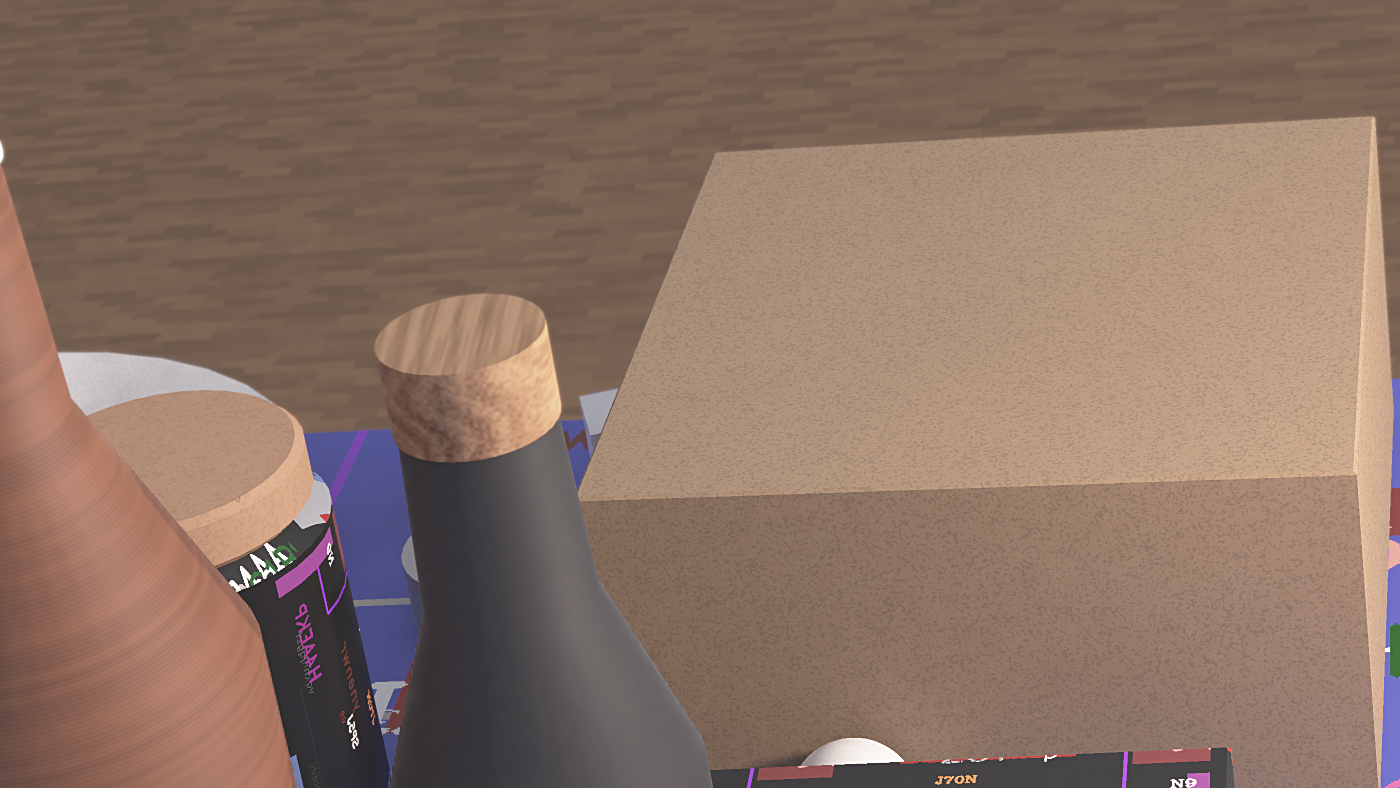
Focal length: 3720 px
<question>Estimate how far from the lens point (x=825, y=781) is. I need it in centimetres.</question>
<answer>78.8 cm</answer>
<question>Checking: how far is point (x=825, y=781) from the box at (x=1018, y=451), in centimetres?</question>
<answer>11.2 cm</answer>
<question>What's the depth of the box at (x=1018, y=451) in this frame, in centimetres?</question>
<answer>86.2 cm</answer>
